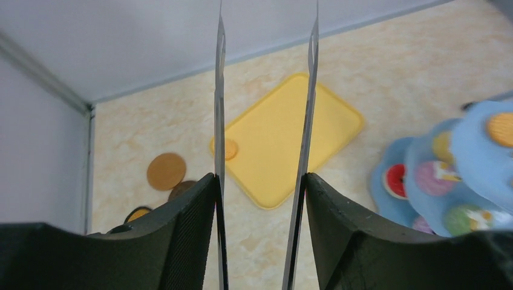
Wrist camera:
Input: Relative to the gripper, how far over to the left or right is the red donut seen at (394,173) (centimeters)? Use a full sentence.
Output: The arm's lateral step to align the jaws with the red donut seen at (394,173) is 25.2 centimeters right.
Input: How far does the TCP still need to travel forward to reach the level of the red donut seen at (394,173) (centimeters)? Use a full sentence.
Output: To be level with the red donut seen at (394,173), the gripper must still advance 19.4 centimeters.
